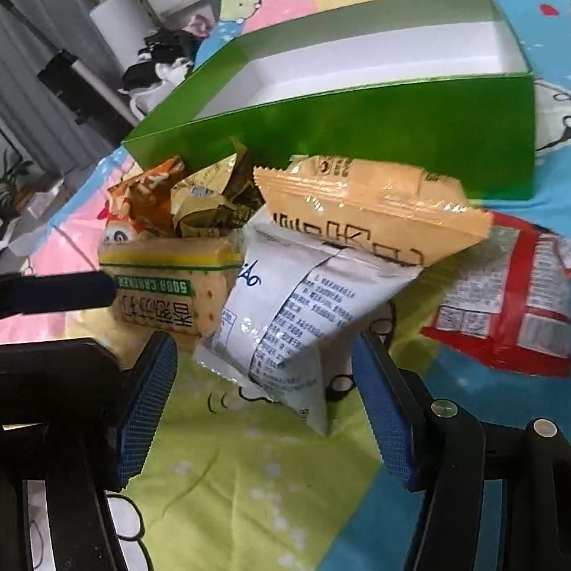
How much is the width of the snack packet at <402, 213> (inches)? Answer in a sentence.
Answer:
It measures about 1.2 inches.
In this image, which is closer: the cartoon-print cloth or the green box? Answer in a sentence.
Answer:
The cartoon-print cloth is nearer the lens.
How far from the cartoon-print cloth at <336, 515> is the green box at <422, 79> (inches)? Answer in a sentence.
Answer:
They're about 6.9 inches apart.
Please report the distance between the lens and the snack packet at <402, 213>. In inches, please. Answer in a sentence.
Answer:
I'd estimate 4.2 inches.
